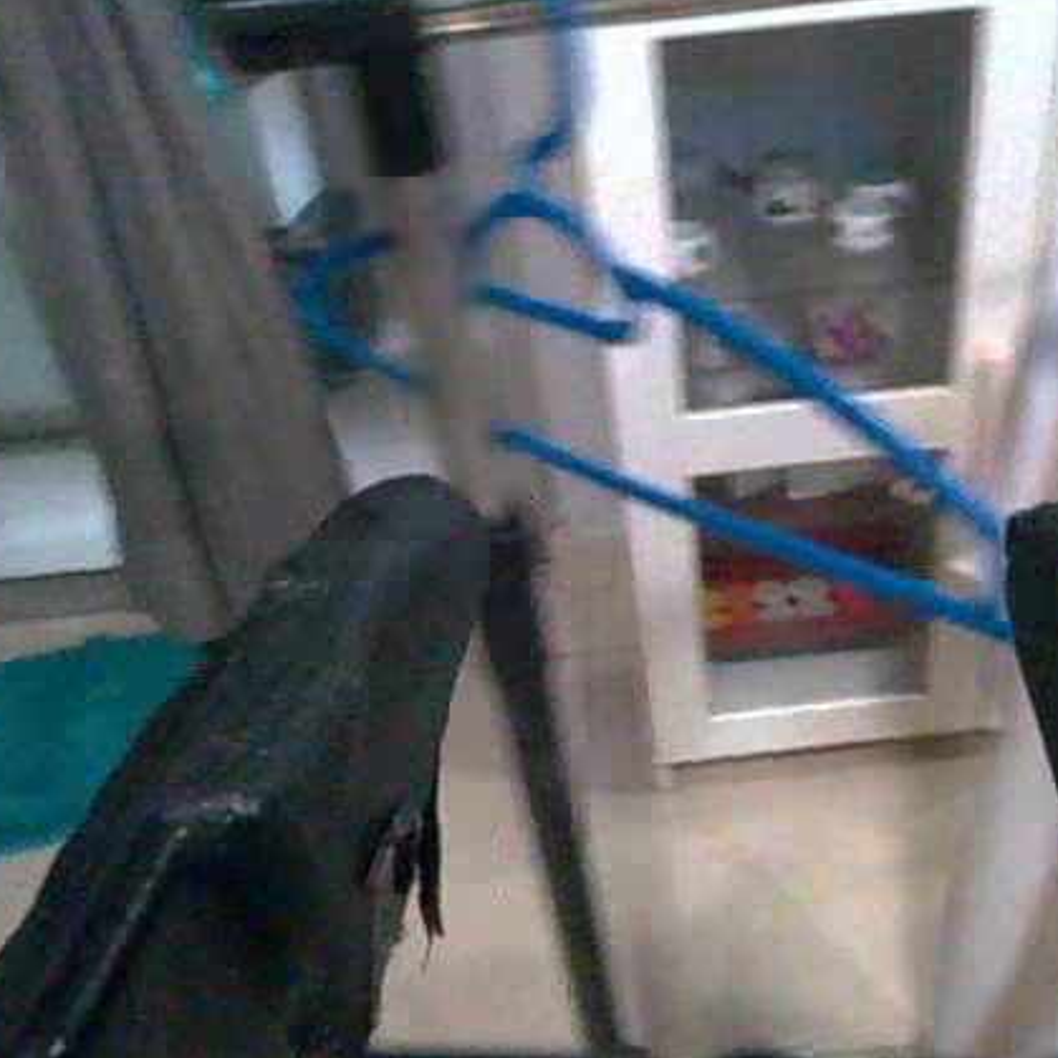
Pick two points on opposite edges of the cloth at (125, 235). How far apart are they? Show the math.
Actual span ≈ 20.1 cm
Edges: (27, 268), (235, 199)
Span in pixels = √((235 − 27)² + (268 − 199)²) = 219 px
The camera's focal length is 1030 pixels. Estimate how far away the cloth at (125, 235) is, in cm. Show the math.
Distance from the camera = focal length × actual span / span in pixels = 1030 × 20.1 / 219 = 94.5 cm
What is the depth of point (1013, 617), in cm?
9.9
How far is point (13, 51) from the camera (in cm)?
87.0
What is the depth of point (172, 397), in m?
1.02
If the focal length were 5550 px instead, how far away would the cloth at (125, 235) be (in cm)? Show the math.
Distance from the camera = focal length × actual span / span in pixels = 5550 × 20.1 / 219 = 509.4 cm
